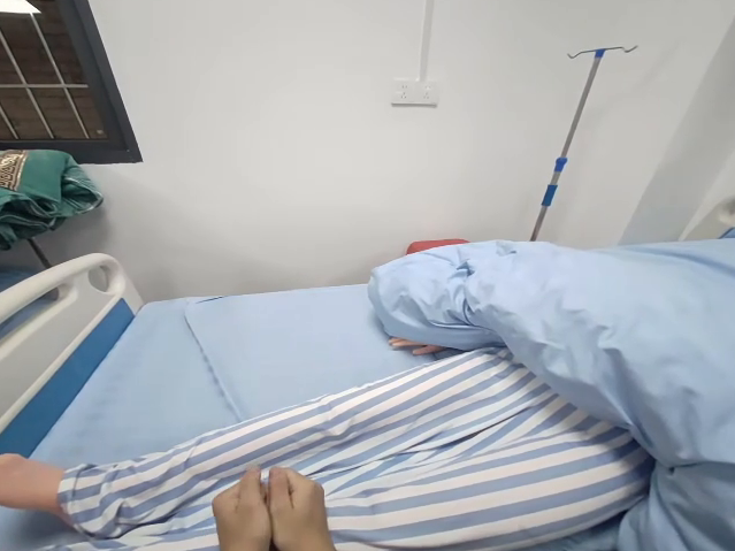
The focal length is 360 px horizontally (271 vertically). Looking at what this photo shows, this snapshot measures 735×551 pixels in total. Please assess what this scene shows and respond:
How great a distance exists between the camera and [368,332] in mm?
888

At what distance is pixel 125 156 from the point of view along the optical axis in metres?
1.235

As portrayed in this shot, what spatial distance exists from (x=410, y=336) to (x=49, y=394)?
0.708 m

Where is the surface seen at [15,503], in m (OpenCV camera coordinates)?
(-0.415, 0.354, 0.388)

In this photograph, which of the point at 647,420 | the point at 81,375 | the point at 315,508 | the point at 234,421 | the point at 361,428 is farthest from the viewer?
the point at 81,375

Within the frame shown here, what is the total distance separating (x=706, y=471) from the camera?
0.345m

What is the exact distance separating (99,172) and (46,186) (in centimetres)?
27.2

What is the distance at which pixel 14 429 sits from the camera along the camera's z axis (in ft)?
1.745

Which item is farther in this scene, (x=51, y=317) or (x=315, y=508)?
(x=51, y=317)

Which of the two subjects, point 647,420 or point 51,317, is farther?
point 51,317

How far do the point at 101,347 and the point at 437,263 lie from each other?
824 mm

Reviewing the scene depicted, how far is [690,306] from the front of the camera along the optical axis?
0.464 meters

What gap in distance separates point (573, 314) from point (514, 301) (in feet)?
0.278

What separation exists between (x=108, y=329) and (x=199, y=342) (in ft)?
0.789

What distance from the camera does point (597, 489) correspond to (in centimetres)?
43.2

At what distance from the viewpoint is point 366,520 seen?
1.296 ft

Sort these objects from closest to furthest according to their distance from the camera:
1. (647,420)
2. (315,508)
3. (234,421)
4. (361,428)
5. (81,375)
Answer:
1. (315,508)
2. (647,420)
3. (361,428)
4. (234,421)
5. (81,375)

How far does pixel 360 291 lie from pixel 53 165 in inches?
41.97

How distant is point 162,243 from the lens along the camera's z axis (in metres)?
1.328

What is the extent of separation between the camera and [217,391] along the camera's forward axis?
2.248ft

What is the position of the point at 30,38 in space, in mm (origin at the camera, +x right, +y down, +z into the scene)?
(-1044, -967, 1091)

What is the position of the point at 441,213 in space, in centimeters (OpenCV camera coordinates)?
(28.8, -32.0, 142.5)
